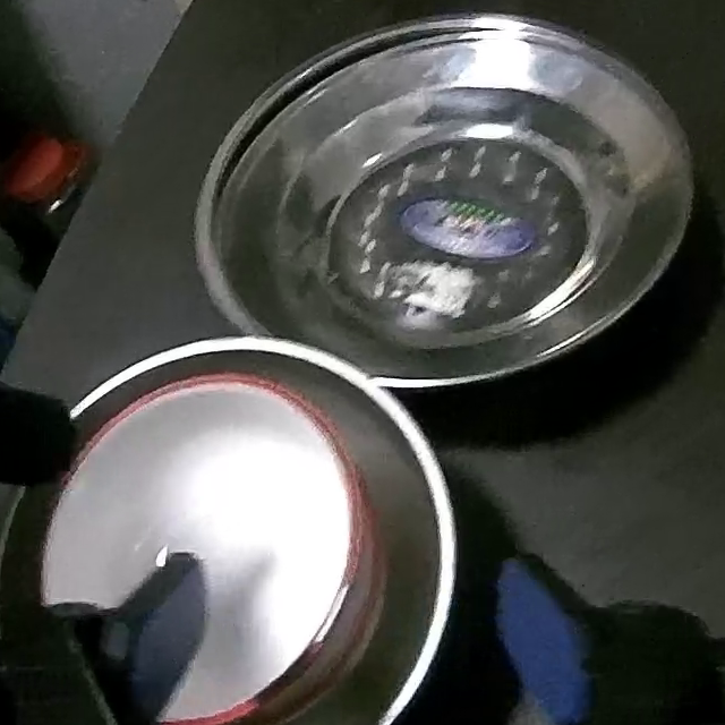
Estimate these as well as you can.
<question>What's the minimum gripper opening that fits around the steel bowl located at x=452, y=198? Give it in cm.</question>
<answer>Approximately 16.8 centimetres.</answer>
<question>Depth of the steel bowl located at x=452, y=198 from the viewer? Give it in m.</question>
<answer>Approximately 0.301 metres.</answer>
